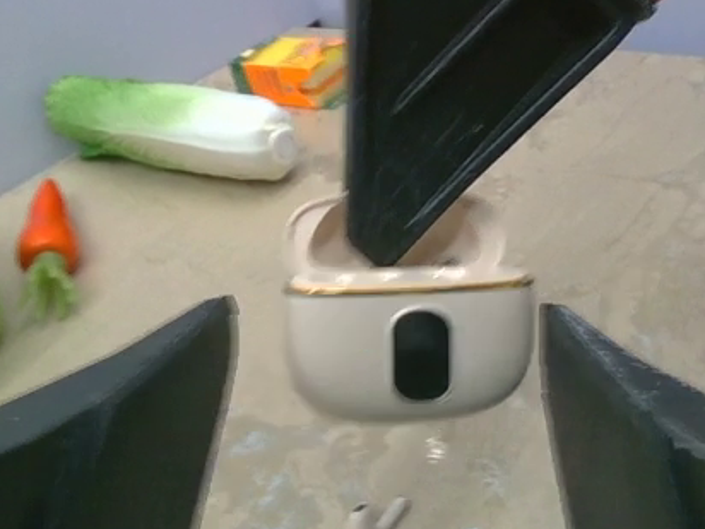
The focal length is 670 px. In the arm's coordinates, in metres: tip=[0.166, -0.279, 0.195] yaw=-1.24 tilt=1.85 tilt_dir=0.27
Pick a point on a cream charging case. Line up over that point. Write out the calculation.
Cream charging case: at (334, 358)
Spot straight below the gripper: below the image
Gap right in the image ≈ -0.007 m
Gap up in the image ≈ -0.018 m, ignoring height (the point only appears above the landing spot because of the viewpoint)
Image right, in the arm's axes = (cos(yaw), sin(yaw)) = (cos(-1.24), sin(-1.24)) = (0.325, -0.946)
Image up, in the arm's axes = (-sin(yaw), cos(yaw)) = (0.946, 0.325)
Move = gap right × image right + gap up × image up = -0.007 × (0.325, -0.946) + (-0.018) × (0.946, 0.325) = (-0.019, 0.001) m
Target = tip + move = (0.166, -0.279) + (-0.019, 0.001) = (0.147, -0.278) m
Length of the move = √((-0.019)² + 0.001²) = 0.019 m
Lined up already (within 0.02 m)? 0.019 < 0.02, so yes
